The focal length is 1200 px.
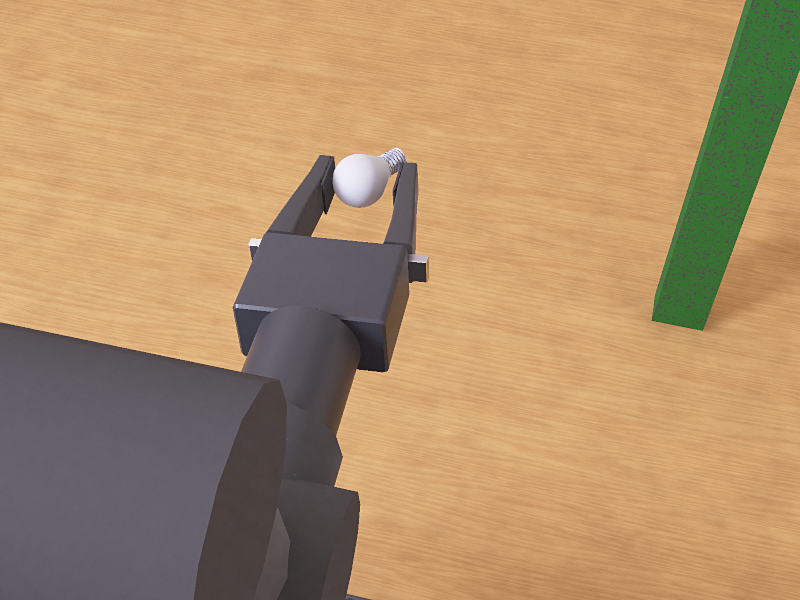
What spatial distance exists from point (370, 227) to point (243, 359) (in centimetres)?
32.0

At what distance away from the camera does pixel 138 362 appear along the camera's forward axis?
0.323 m

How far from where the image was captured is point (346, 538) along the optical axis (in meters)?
0.512

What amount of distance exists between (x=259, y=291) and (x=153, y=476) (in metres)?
0.325

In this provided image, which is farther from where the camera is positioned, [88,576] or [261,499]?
[261,499]

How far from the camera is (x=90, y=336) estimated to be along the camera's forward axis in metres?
1.760

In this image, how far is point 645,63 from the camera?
218.7 cm

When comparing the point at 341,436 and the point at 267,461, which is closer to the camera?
the point at 267,461

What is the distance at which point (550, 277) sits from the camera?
1858mm

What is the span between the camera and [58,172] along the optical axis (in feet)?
6.459

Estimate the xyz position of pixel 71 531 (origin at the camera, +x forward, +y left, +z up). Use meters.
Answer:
(0.292, 0.080, -0.056)

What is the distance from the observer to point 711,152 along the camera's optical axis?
1.531 metres

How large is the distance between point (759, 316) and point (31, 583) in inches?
65.10

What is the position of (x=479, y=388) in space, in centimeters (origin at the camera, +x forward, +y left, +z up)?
(172.3, -11.4, -12.7)

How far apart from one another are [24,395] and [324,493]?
213 millimetres

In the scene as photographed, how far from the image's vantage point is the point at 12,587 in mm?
298

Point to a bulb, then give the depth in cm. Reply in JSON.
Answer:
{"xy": [365, 177], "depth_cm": 69.5}

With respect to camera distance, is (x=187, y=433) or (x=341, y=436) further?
(x=341, y=436)
